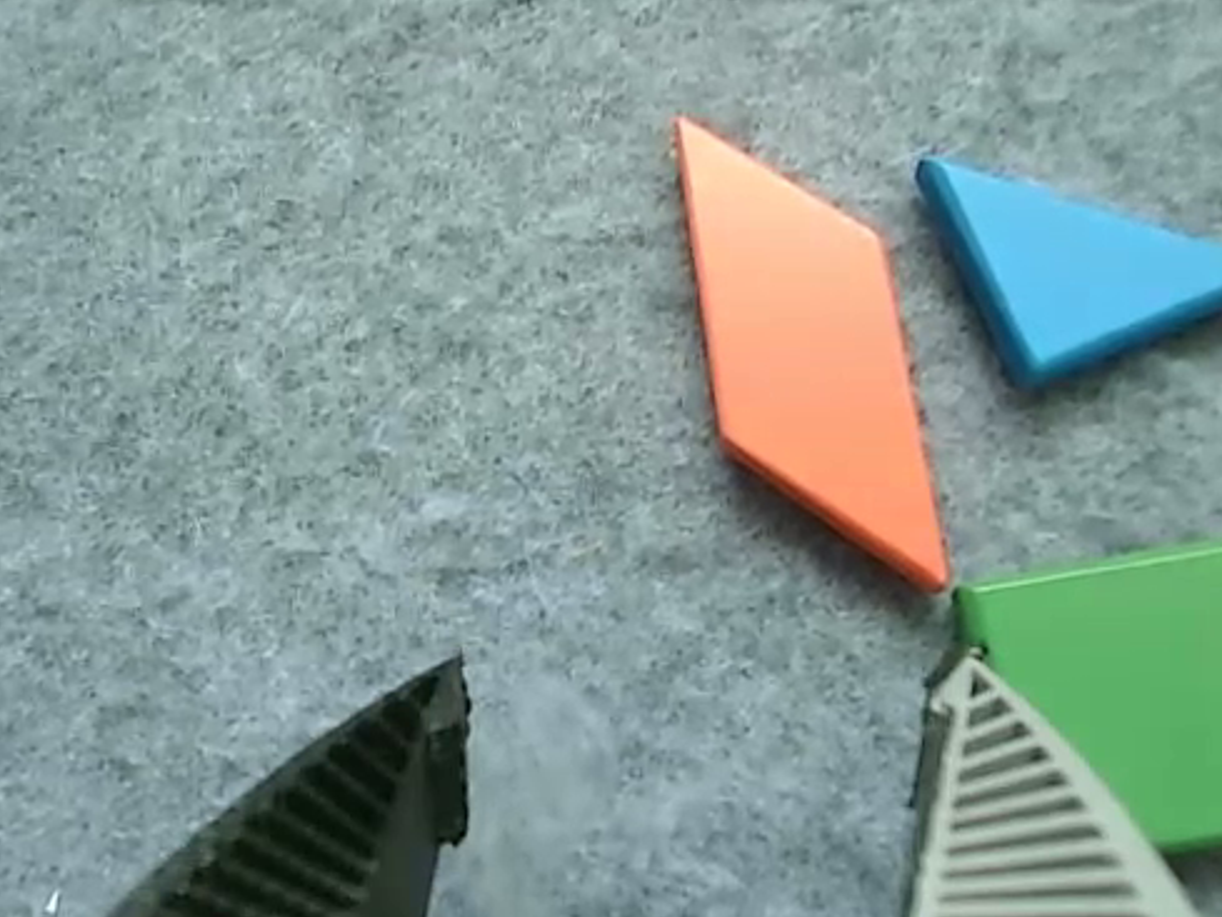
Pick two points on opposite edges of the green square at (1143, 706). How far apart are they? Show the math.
Actual size ≈ 3.4 cm
Edges: (1116, 559), (1170, 851)
Size in the image = √((1170 - 1116)² + (851 - 559)²) = 297 px
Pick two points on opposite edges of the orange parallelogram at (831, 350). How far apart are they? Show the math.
Actual size ≈ 2.5 cm
Edges: (711, 374), (902, 336)
Size in the image = √((902 - 711)² + (374 - 336)²) = 195 px
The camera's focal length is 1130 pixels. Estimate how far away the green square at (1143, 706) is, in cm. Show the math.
Depth = focal length · actual size / size in the image = 1130 · 3.4 / 297 = 12.9 cm
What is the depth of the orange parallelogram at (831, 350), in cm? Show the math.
Depth = focal length · actual size / size in the image = 1130 · 2.5 / 195 = 14.5 cm
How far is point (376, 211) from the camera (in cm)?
17.5
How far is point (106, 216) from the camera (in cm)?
18.4
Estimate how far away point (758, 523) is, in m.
0.155
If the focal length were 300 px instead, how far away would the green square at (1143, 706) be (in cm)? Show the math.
Depth = focal length · actual size / size in the image = 300 · 3.4 / 297 = 3.4 cm
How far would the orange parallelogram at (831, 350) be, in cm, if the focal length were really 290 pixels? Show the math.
Depth = focal length · actual size / size in the image = 290 · 2.5 / 195 = 3.7 cm
